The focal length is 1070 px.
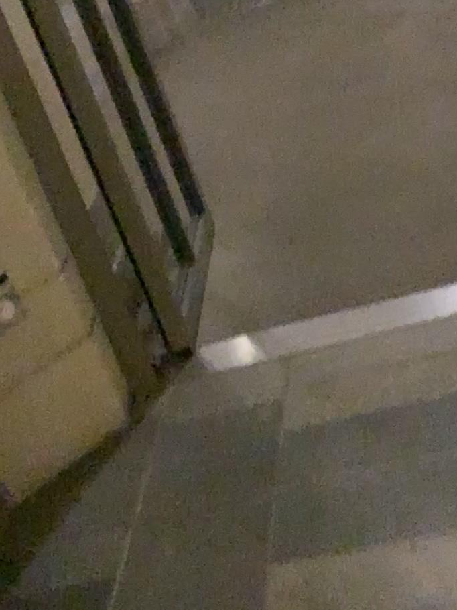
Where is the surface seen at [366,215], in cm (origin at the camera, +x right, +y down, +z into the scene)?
(41, -27, 316)

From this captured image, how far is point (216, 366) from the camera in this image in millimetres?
2653

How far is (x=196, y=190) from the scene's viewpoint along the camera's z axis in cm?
364

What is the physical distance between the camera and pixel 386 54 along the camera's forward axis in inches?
181

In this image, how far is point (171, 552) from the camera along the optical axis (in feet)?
6.78

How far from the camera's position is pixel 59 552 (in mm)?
2173

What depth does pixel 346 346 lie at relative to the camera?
254 cm

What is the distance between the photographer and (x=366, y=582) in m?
1.83

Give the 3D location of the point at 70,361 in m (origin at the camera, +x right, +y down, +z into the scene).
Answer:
(-0.36, 0.13, 2.45)

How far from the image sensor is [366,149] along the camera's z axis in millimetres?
3640

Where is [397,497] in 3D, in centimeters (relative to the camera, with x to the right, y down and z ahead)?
(31, 35, 199)

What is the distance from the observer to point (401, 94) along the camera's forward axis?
13.3 ft
